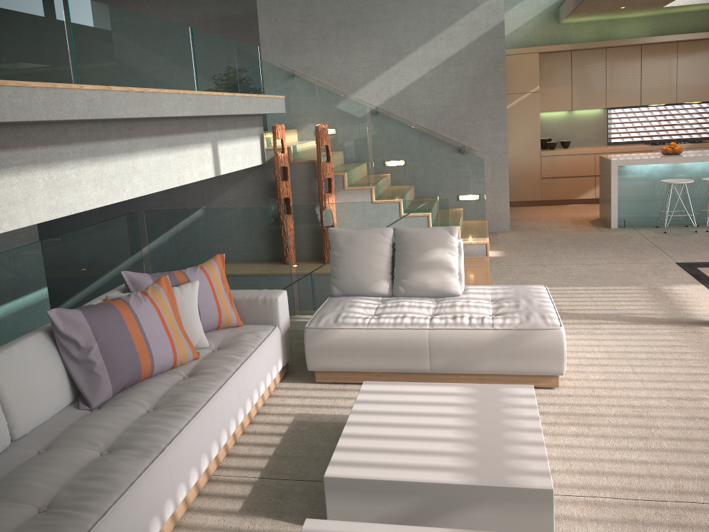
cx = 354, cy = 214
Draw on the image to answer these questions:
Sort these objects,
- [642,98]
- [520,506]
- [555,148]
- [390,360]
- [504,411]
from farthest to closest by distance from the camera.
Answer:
[555,148] → [642,98] → [390,360] → [504,411] → [520,506]

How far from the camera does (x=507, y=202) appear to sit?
8228 millimetres

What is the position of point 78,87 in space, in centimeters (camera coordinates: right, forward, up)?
(-156, 346, 72)

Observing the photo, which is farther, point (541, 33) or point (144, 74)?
point (541, 33)

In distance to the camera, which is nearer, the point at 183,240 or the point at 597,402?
the point at 597,402

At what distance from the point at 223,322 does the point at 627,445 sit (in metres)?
2.37

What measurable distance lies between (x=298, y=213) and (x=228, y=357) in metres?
1.98

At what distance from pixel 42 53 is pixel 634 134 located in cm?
951

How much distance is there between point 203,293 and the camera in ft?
12.4

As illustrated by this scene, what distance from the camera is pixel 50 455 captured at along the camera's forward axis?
8.22 feet

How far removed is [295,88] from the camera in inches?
283

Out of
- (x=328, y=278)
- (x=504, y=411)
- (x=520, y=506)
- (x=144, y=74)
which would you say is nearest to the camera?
(x=520, y=506)

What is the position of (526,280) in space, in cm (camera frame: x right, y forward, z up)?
(167, 593, -64)

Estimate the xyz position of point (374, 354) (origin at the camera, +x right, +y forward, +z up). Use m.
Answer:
(0.13, 3.79, -0.86)

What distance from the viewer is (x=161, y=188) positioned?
16.1 feet

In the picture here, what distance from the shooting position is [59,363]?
9.79 ft

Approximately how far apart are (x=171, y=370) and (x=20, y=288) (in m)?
1.47

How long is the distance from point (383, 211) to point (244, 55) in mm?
2624

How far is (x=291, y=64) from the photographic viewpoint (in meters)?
8.49

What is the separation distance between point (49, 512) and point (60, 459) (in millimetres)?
351

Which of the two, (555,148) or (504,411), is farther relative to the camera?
(555,148)

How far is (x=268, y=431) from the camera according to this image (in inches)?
133

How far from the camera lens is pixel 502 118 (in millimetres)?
8056
